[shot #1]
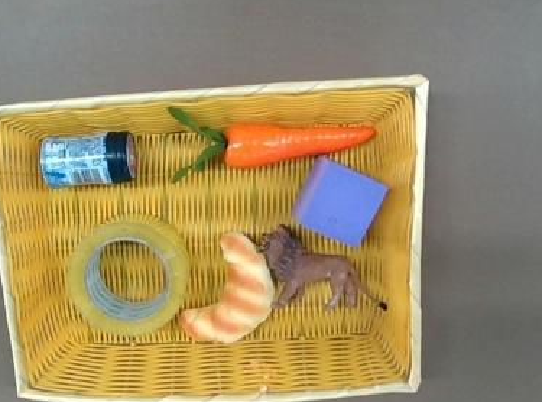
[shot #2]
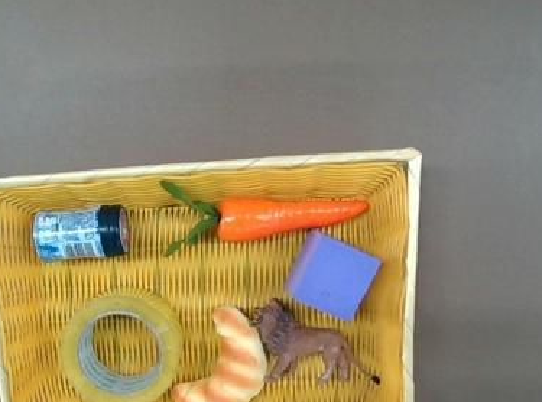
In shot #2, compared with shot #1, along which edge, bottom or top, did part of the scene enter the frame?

top

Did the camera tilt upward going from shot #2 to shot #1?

no

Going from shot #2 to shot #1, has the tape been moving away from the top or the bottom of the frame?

the bottom

